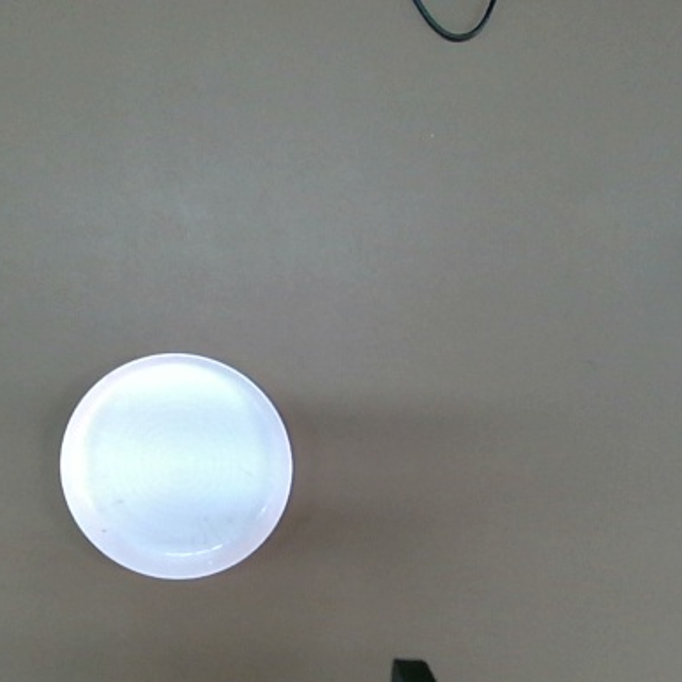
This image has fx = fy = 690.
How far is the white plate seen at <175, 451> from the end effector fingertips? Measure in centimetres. around 40.0 centimetres
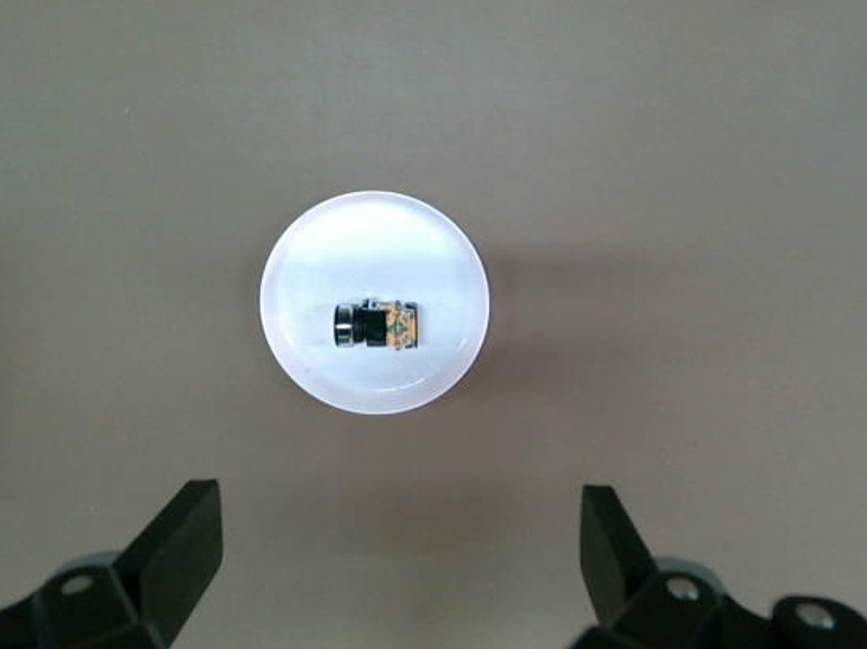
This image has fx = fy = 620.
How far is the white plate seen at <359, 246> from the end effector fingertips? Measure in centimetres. around 35.5 centimetres
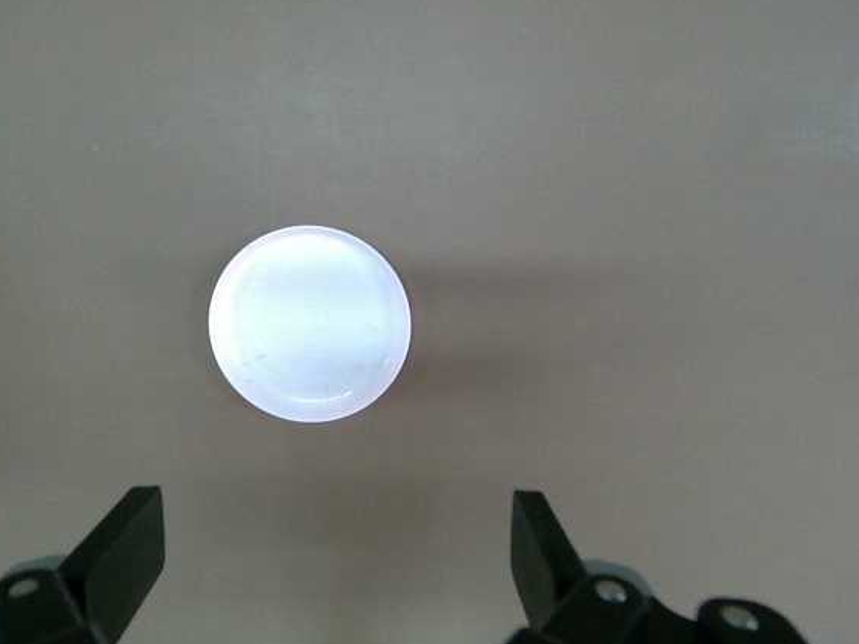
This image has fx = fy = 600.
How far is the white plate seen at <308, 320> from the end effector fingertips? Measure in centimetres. around 40.1 centimetres
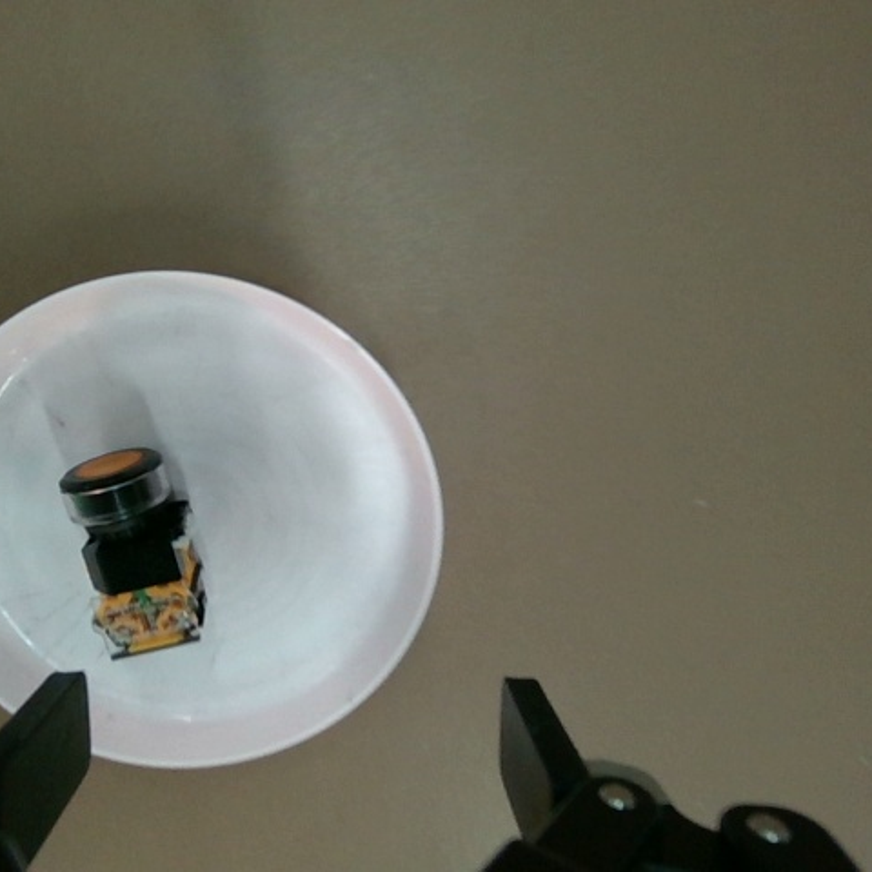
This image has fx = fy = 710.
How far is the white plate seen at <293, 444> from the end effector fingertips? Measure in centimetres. around 10.9 centimetres
